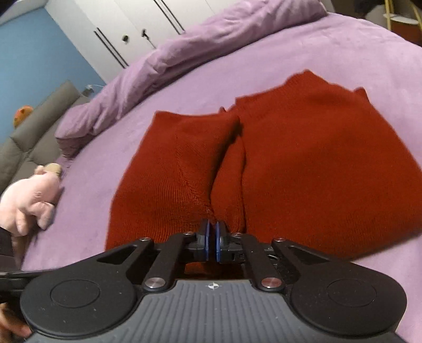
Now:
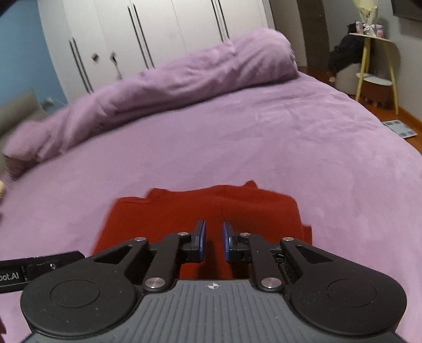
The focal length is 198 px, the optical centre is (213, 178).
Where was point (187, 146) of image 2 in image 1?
[246, 70]
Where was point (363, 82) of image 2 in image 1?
[391, 22]
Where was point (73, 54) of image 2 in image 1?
[101, 42]
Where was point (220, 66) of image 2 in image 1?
[255, 13]
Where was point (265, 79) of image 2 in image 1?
[299, 19]
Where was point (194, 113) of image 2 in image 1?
[243, 52]
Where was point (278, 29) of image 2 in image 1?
out of view
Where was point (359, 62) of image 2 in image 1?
[383, 4]
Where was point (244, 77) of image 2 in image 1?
[279, 19]
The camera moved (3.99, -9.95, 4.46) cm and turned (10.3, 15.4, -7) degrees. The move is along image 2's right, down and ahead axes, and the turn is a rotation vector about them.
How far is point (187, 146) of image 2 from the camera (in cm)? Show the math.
In image 1: (246, 70)
Lens distortion: too large to triangulate
Depth ≈ 40.0 cm
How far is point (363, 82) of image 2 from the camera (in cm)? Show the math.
In image 1: (391, 22)
Lens distortion: too large to triangulate
Depth ≈ 116.6 cm
